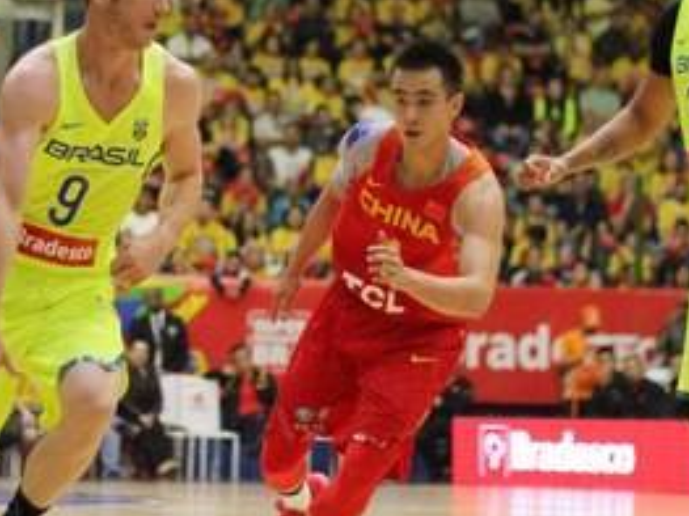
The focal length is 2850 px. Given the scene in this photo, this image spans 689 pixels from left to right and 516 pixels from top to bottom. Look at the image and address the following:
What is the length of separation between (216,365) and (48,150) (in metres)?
17.2

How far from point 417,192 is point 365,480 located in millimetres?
1062

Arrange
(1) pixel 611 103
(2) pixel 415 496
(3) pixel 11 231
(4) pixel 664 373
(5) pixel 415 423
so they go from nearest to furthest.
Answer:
(3) pixel 11 231 → (5) pixel 415 423 → (2) pixel 415 496 → (4) pixel 664 373 → (1) pixel 611 103

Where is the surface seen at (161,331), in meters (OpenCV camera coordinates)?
(-1.59, 0.64, 24.74)

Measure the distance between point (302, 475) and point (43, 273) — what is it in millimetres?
1768

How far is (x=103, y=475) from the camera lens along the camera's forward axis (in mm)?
23947

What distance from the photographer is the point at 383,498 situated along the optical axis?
20.5m

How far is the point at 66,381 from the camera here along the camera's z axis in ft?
26.4

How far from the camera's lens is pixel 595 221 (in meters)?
28.7

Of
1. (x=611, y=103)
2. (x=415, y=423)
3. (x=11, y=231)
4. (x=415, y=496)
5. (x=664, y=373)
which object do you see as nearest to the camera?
(x=11, y=231)

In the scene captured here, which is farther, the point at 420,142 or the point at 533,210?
the point at 533,210

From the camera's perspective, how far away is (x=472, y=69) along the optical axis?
30.6m

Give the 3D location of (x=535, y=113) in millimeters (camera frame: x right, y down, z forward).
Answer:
(2010, -1515, 30009)

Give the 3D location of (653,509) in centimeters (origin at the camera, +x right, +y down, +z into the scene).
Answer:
(210, 171, 1951)

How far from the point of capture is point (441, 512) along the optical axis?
18172 millimetres

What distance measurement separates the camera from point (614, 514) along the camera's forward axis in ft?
60.3

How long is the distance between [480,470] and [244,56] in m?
6.70

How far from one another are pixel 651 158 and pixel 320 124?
3911 mm

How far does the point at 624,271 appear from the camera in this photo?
27.8 meters

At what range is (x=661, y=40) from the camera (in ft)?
33.2

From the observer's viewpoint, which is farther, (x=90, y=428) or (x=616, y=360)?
(x=616, y=360)

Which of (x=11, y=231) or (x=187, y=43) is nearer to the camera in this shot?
(x=11, y=231)

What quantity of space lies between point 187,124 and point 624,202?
20614 mm
